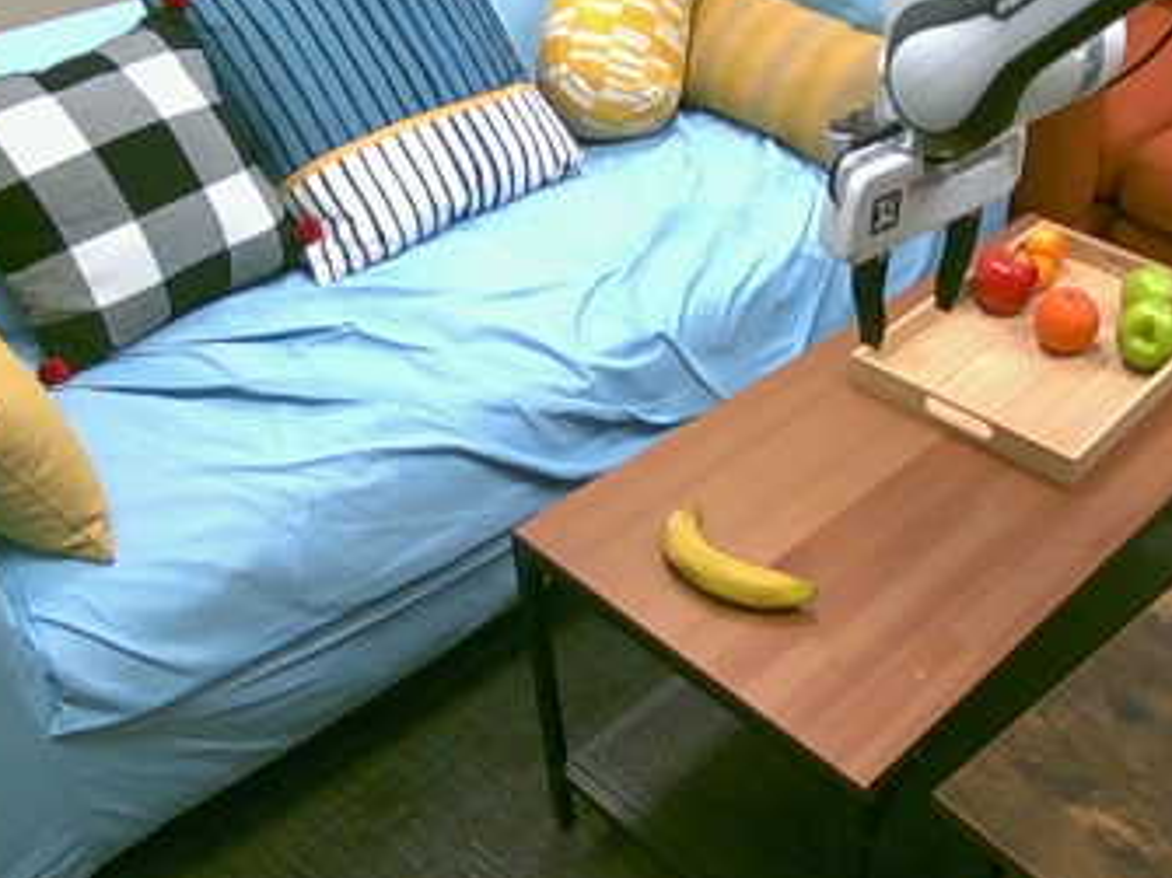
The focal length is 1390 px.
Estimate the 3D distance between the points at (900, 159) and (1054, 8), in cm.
23.1
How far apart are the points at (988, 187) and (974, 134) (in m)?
0.24
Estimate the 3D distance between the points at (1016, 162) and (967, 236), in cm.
7.0
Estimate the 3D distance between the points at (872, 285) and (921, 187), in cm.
8.4
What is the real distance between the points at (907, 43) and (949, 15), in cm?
3.4
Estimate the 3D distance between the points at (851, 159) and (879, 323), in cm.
15.6
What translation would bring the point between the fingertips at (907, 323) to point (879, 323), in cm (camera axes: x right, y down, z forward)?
-2.6, 0.2, -5.0
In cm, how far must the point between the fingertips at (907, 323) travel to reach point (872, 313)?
6.5
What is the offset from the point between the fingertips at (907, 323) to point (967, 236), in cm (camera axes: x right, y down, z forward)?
4.7, -7.1, -1.8
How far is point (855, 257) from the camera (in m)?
1.02
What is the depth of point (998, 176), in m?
1.11
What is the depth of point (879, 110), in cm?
101.6
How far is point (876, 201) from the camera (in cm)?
101.0
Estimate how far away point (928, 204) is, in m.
1.06
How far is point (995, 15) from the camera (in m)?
0.82
